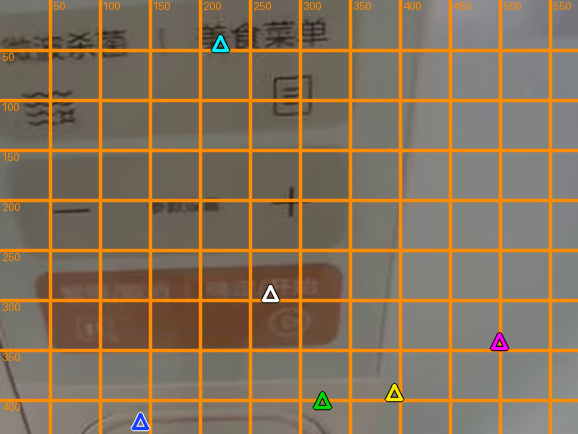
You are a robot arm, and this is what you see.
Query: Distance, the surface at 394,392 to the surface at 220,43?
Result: roughly 16.0 cm
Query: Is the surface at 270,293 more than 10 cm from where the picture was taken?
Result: yes
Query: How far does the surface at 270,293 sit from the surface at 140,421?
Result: roughly 4.9 cm
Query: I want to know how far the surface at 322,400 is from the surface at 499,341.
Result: roughly 11.1 cm
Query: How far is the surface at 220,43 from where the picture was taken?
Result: roughly 11.4 cm
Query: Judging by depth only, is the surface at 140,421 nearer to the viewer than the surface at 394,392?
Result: yes
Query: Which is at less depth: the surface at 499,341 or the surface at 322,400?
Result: the surface at 322,400
